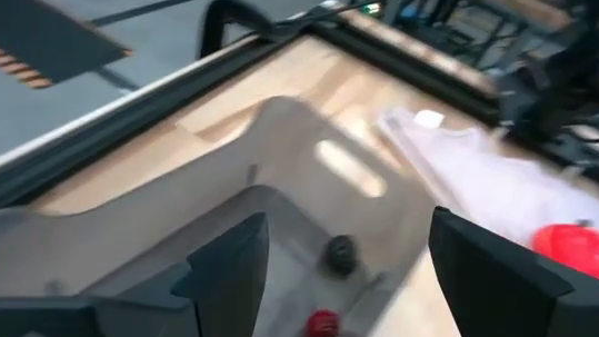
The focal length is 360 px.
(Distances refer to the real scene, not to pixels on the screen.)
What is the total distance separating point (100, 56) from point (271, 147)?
1736 millimetres

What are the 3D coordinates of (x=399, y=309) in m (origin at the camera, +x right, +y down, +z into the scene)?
(0.071, 0.100, 0.252)

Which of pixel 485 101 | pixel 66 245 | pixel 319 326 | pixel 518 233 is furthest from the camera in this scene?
pixel 485 101

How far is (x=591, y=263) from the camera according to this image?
0.912 ft

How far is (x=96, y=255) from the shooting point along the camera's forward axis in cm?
19.7

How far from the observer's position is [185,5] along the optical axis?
2.25 m

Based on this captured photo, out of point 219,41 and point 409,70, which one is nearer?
point 219,41

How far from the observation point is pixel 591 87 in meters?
0.42

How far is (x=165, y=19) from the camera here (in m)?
2.07

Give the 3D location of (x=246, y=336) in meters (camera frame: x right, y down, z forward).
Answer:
(-0.012, 0.039, 0.085)

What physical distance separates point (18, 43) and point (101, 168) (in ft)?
5.81

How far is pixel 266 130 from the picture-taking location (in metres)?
0.26

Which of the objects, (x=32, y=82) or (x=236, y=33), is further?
(x=32, y=82)

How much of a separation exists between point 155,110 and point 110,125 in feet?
0.13

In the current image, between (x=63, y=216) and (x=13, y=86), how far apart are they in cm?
162.8

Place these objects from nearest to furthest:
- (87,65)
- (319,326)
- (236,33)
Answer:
(319,326), (236,33), (87,65)

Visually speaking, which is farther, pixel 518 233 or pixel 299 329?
pixel 518 233

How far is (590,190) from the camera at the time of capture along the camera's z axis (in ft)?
1.47

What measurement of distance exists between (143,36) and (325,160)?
6.397 feet

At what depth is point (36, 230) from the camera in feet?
0.50

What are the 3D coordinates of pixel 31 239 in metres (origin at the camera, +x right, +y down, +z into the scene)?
(-0.112, 0.030, 0.154)

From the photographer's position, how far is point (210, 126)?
33.3 cm

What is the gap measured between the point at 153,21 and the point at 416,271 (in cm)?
215.1
